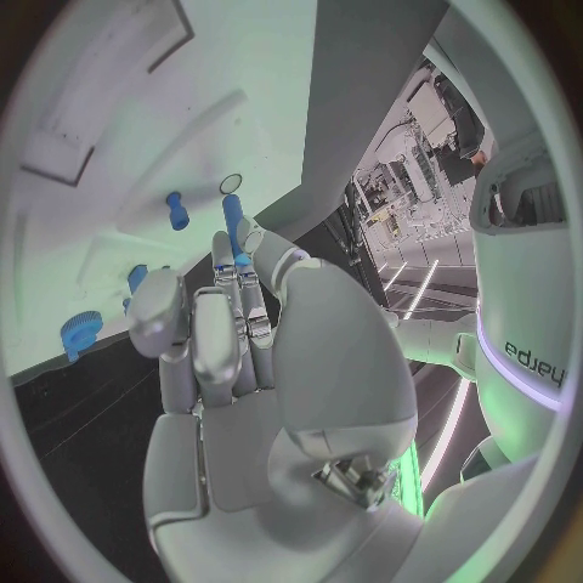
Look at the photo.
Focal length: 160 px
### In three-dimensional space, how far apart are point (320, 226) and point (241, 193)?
565mm

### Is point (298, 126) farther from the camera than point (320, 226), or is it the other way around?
point (320, 226)

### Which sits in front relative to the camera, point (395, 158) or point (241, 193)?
point (241, 193)

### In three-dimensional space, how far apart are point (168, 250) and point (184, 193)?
71mm

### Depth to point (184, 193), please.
100mm

